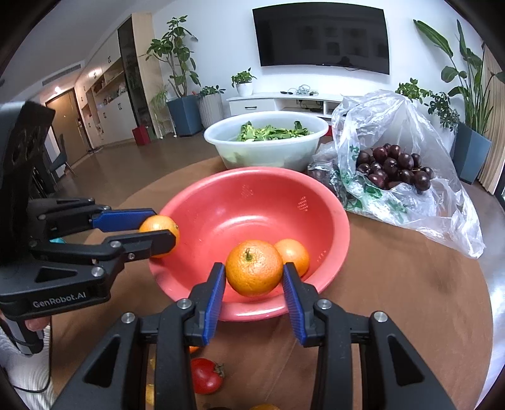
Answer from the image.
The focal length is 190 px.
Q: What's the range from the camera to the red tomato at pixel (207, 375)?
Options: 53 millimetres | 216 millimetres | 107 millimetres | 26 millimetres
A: 107 millimetres
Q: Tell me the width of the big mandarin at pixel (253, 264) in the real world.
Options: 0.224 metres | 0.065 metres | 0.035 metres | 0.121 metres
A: 0.035 metres
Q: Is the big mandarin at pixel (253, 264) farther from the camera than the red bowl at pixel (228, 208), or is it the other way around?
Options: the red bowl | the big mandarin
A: the red bowl
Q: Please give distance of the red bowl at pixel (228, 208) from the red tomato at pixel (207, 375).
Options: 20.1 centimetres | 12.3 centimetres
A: 20.1 centimetres
